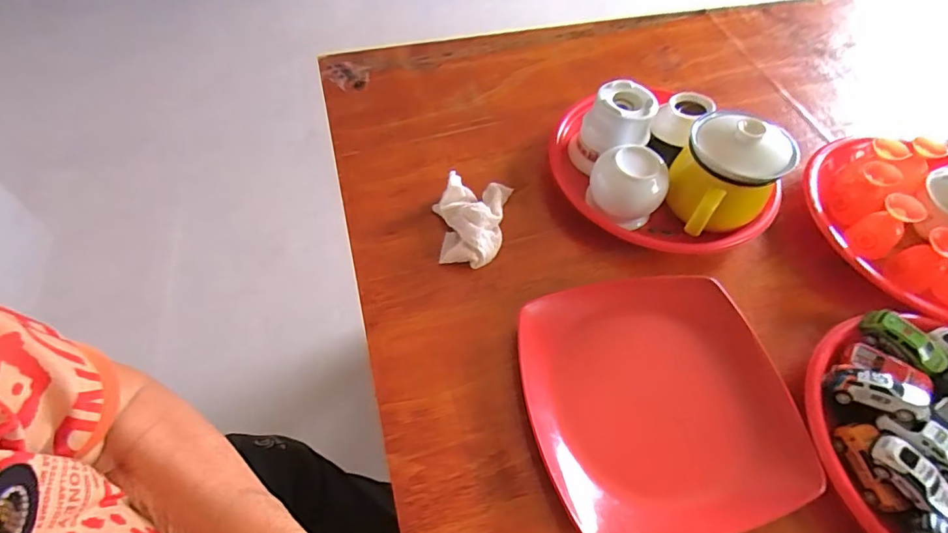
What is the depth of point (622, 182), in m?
0.473
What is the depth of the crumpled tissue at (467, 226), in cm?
49.9
